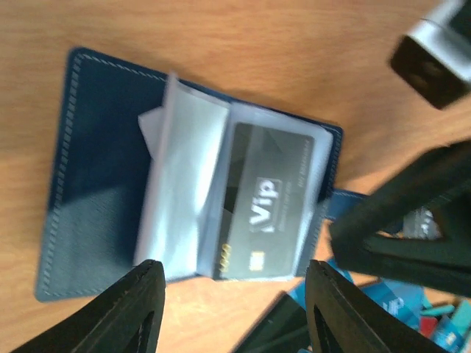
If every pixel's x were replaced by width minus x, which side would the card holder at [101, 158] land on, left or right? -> Right
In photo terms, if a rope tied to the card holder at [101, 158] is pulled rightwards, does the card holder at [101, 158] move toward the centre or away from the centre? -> Toward the centre
